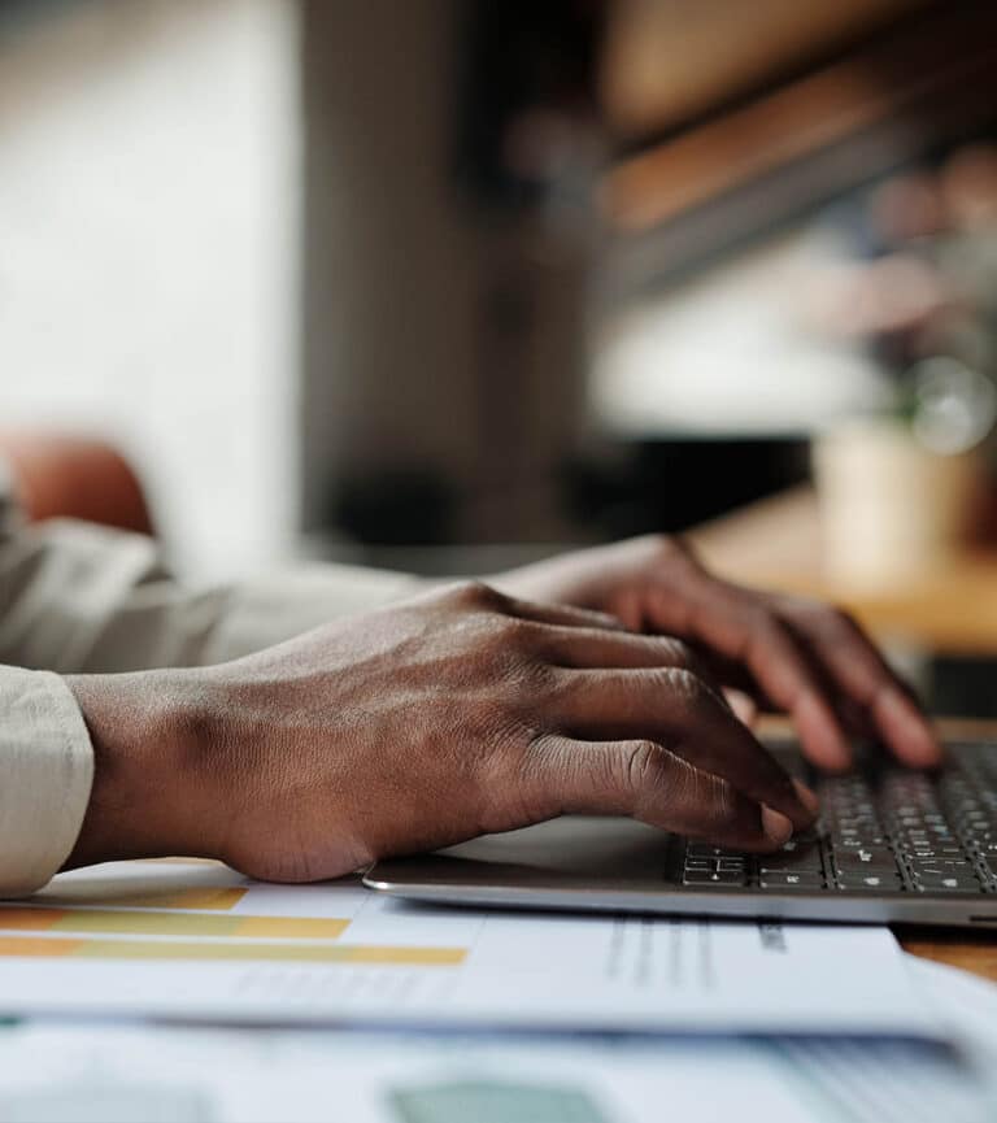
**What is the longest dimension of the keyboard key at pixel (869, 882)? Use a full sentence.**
The longest visible dimension of the keyboard key at pixel (869, 882) is 16 mm.

